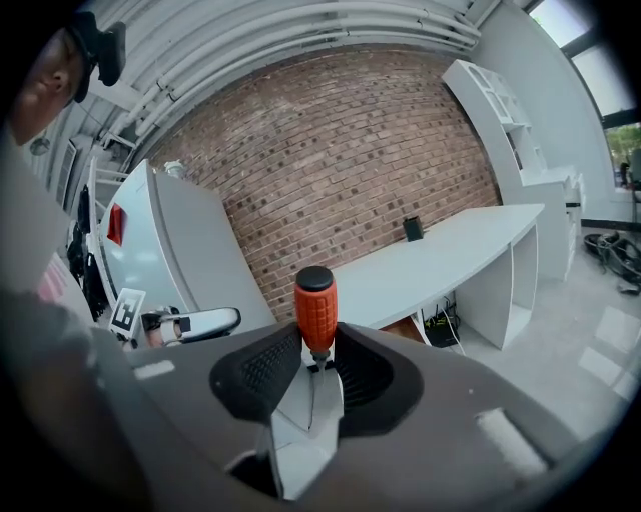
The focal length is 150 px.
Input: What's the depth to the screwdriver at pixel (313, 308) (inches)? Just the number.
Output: 3.6
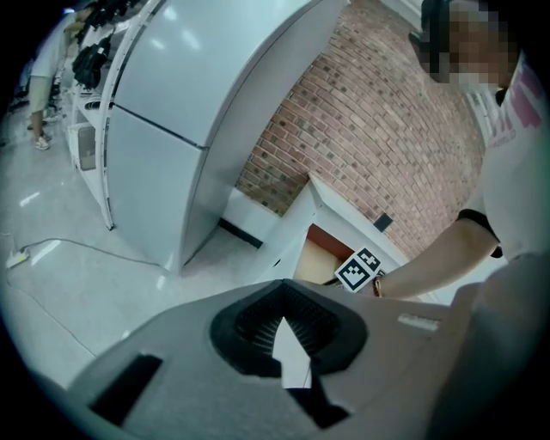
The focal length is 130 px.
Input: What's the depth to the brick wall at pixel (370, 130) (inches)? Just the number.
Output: 25.9
